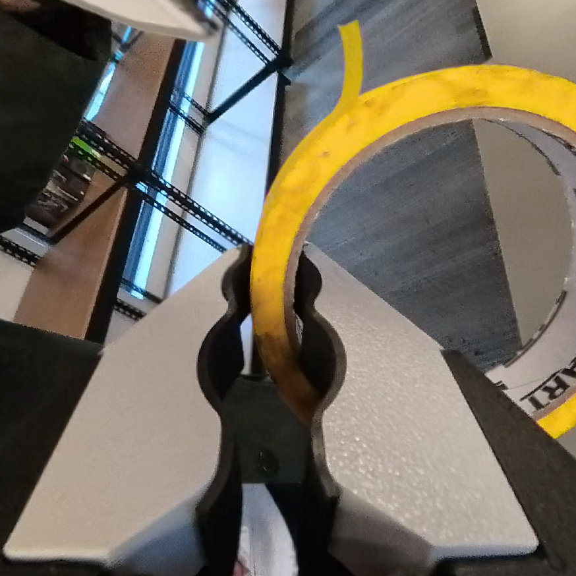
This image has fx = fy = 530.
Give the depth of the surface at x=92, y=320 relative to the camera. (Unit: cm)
135 cm
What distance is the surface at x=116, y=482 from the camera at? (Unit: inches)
3 in
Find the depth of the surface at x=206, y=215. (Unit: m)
1.90 m
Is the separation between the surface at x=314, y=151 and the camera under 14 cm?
Yep
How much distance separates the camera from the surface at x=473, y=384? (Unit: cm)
9 cm
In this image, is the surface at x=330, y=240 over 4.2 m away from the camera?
Nope
